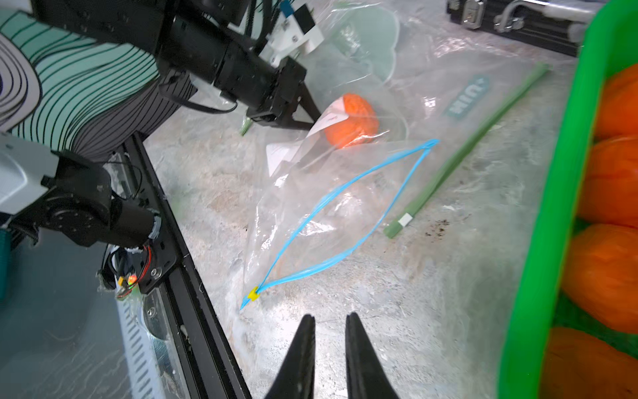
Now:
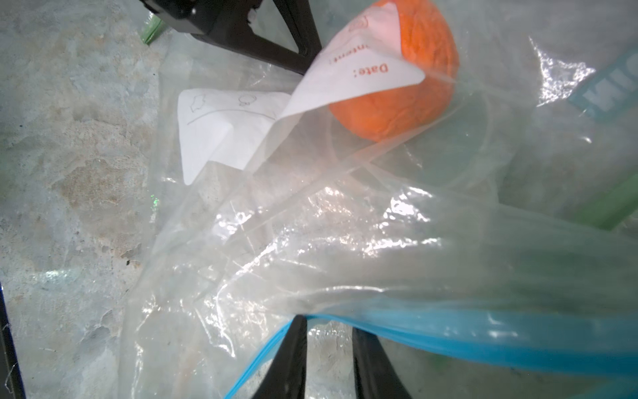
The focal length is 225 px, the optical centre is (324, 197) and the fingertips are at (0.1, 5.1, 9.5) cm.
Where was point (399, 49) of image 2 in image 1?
[344, 110]
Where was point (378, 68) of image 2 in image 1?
[334, 118]
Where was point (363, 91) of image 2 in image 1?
[328, 125]
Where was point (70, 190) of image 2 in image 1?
[215, 206]
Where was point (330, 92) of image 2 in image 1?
[319, 127]
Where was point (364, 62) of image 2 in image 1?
[330, 117]
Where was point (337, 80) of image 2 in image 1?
[321, 124]
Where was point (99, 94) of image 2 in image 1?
[223, 162]
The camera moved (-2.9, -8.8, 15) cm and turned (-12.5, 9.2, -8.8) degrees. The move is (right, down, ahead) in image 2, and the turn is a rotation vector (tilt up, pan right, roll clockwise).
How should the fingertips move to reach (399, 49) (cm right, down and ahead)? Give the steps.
In image 1: (344, 110)
Lens distortion: small
With the camera's turn undone = (344, 110) rotated by (12.5, -9.2, 8.8) degrees = (327, 50)
Parallax in x = 327 - 399 = -72 px
Pixels from centre = 327 - 324 = 3 px
Depth = (focal length · move right - pixels from centre · move ahead) / parallax = (225 · (-2.9) - 3 · 15) / (-72) = (-652.5 - 45) / (-72) = -697.5 / (-72) = 9.7 cm
Right of the camera ≈ 3.2 cm
Down from the camera ≈ -5.9 cm
Offset = (right, down, depth) - fingertips = (3.2, -5.9, 9.7) - (0.1, 5.1, 9.5) = (3.1, -11.0, 0.2) cm
Would closing now pinch that exact spot? no
